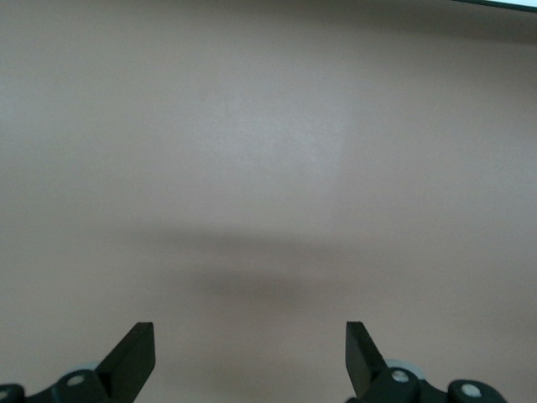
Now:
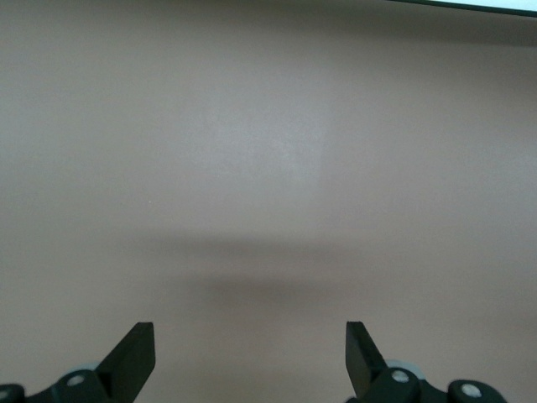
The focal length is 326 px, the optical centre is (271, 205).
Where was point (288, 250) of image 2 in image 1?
[303, 243]
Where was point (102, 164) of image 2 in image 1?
[121, 147]
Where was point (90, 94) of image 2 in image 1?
[112, 76]
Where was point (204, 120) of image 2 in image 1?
[226, 108]
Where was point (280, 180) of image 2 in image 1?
[299, 172]
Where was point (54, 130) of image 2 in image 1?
[74, 110]
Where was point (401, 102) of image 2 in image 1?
[425, 99]
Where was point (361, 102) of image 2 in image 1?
[384, 97]
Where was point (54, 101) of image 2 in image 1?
[76, 81]
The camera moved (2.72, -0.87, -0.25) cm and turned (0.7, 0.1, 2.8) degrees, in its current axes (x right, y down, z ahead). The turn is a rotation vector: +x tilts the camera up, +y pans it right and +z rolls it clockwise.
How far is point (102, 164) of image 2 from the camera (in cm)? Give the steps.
In image 1: (121, 147)
Lens distortion: small
With the camera's turn undone = (121, 147) rotated by (-0.7, -0.1, -2.8) degrees = (118, 158)
Shift in x = 118 - 102 = 16 px
Pixels from centre = 118 - 271 = -153 px
Depth = (focal length · move right - pixels from centre · move ahead) / shift = (326 · 2.72 - (-153) · (-0.25)) / 16 = (886.72 - 38.25) / 16 = 848.47 / 16 = 53.0 cm
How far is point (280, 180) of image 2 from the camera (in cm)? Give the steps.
In image 1: (299, 172)
Lens distortion: small
With the camera's turn undone = (299, 172) rotated by (-0.7, -0.1, -2.8) degrees = (297, 175)
Shift in x = 297 - 280 = 17 px
Pixels from centre = 297 - 271 = 26 px
Depth = (focal length · move right - pixels from centre · move ahead) / shift = (326 · 2.72 - 26 · (-0.25)) / 17 = (886.72 - (-6.5)) / 17 = 893.22 / 17 = 52.5 cm
